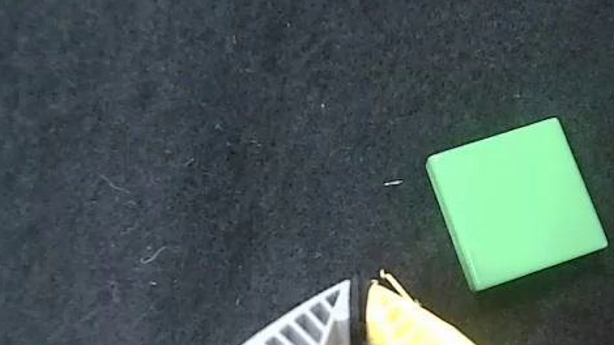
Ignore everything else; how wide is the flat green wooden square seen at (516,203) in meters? 0.035 meters
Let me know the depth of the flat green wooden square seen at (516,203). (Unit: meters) 0.145 meters
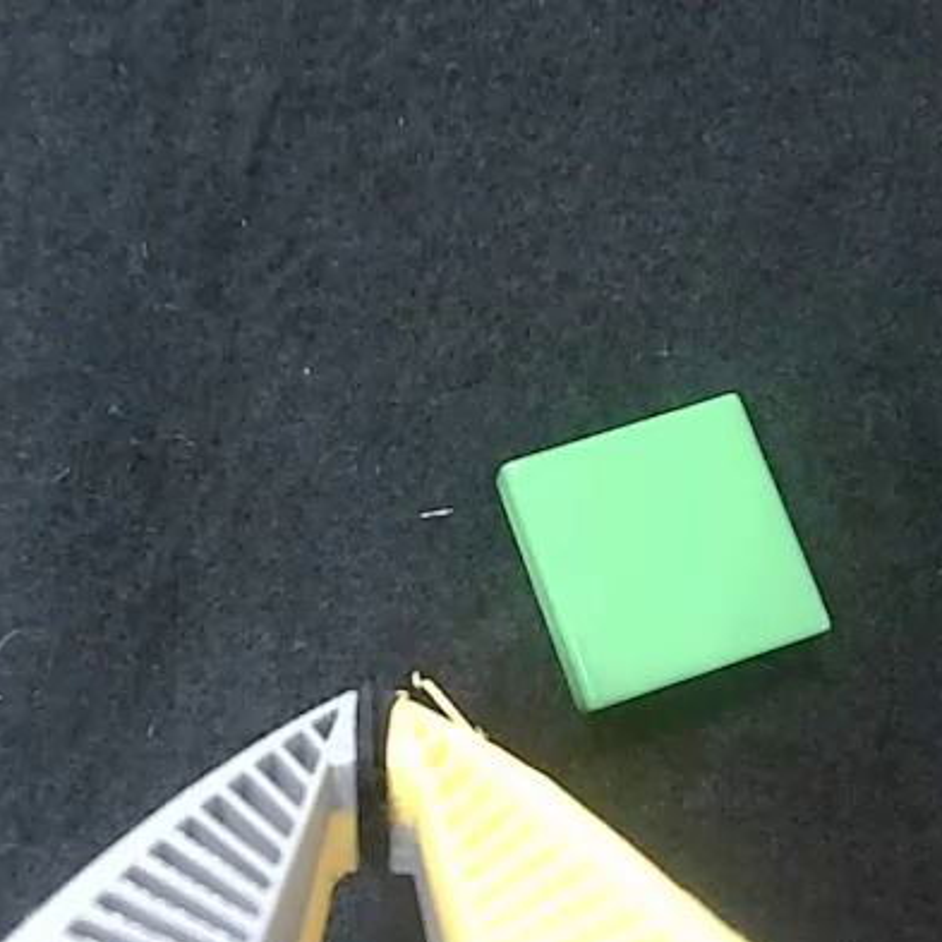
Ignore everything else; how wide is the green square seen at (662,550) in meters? 0.035 meters
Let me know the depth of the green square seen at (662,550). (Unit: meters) 0.145 meters
